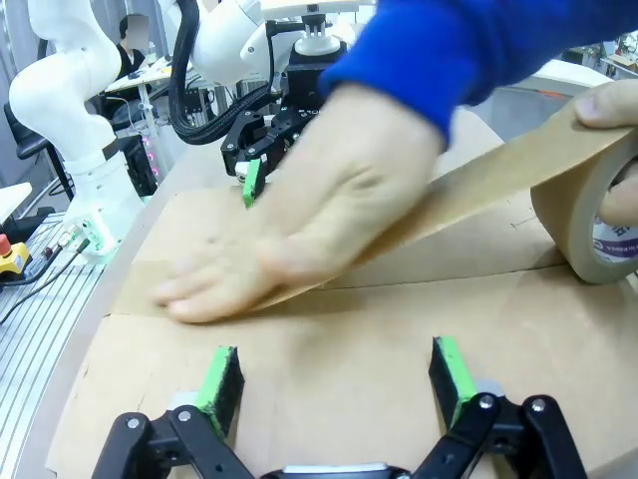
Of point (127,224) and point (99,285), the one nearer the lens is point (99,285).
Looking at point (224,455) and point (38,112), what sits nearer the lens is point (224,455).
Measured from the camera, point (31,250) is 659 millimetres away.
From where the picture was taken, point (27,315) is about 507 millimetres away.
